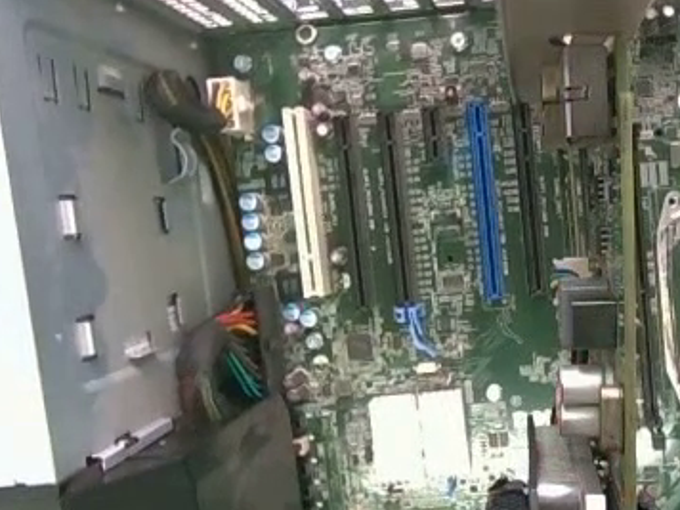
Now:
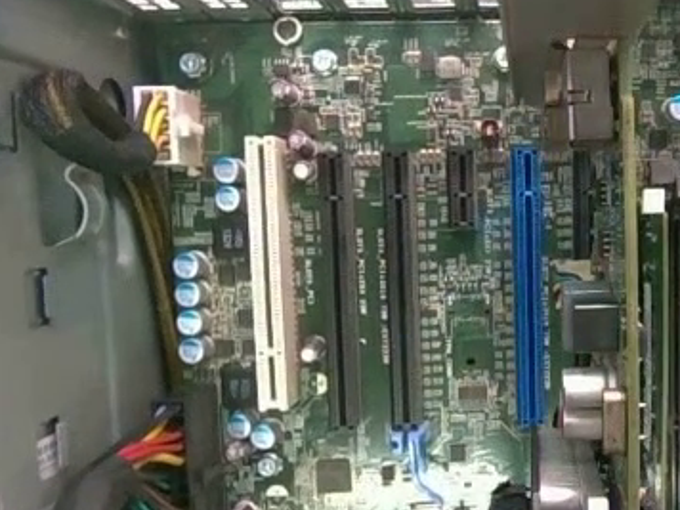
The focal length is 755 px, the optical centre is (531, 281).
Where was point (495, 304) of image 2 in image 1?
[464, 216]
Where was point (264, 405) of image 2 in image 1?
[308, 294]
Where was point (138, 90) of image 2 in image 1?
[210, 81]
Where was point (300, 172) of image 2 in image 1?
[321, 131]
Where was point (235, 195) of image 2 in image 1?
[278, 151]
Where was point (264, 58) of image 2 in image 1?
[291, 54]
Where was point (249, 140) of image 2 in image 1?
[285, 111]
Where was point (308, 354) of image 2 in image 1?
[335, 258]
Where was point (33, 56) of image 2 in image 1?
[147, 62]
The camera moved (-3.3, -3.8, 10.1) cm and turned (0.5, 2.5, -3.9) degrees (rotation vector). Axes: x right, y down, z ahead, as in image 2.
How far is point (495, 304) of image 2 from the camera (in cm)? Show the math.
In image 1: (464, 216)
Lens distortion: small
Corrected for the turn = (464, 216) rotated by (-0.5, -2.5, 3.9) degrees = (435, 217)
Parallax in y = 217 - 304 = -87 px
Pixels from centre = 217 - 281 = -64 px
Depth = (focal length * move down - pixels from centre * move ahead) / parallax = (755 * (-3.8) - (-64) * 10.1) / (-87) = (-2869 - (-646.4)) / (-87) = -2222.6 / (-87) = 25.5 cm
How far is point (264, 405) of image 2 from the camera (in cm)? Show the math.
In image 1: (308, 294)
Lens distortion: small
Corrected for the turn = (308, 294) rotated by (-0.5, -2.5, 3.9) degrees = (271, 284)
Parallax in y = 284 - 405 = -121 px
Pixels from centre = 284 - 281 = 3 px
Depth = (focal length * move down - pixels from centre * move ahead) / parallax = (755 * (-3.8) - 3 * 10.1) / (-121) = (-2869 - 30.3) / (-121) = -2899.3 / (-121) = 24.0 cm
